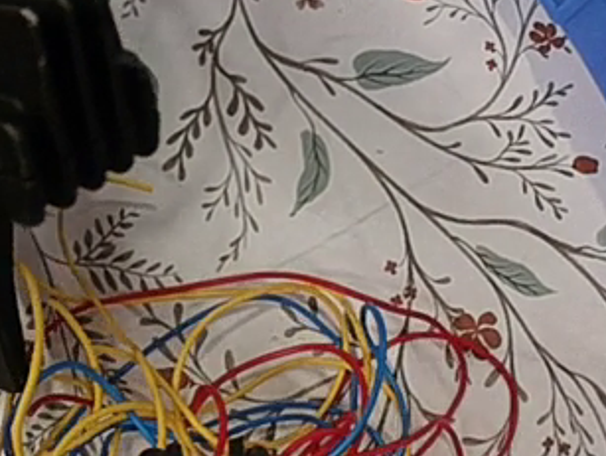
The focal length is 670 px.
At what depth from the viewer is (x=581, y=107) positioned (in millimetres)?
221

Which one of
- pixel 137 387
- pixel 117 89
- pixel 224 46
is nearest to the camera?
pixel 117 89

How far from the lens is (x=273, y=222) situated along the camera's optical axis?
20.8 centimetres

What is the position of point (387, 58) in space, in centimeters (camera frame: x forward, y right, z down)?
(22.1, 2.9, -5.6)

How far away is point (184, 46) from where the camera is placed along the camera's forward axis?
8.58 inches

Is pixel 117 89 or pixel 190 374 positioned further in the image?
pixel 190 374

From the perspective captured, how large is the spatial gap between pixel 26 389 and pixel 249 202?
8.8 cm

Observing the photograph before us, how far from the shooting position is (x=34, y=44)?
6.5 cm

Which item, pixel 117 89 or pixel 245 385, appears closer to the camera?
pixel 117 89

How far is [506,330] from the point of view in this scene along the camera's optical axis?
0.675 ft

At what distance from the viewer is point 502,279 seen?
20.9 centimetres

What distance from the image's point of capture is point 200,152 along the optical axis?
211 millimetres

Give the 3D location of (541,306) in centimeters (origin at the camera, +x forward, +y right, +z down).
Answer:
(20.8, 7.7, 2.7)

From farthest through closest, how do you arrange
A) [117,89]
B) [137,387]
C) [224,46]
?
[224,46] > [137,387] > [117,89]

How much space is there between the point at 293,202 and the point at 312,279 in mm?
25

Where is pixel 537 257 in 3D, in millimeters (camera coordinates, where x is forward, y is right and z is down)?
(210, 76, 11)

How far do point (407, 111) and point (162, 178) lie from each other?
0.082 metres

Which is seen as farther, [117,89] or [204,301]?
[204,301]

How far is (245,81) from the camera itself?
0.711 ft

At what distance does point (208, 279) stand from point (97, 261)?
0.035 m

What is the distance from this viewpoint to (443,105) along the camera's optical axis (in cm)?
21.9

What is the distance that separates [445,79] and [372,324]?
0.084 m

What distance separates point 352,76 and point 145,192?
78mm
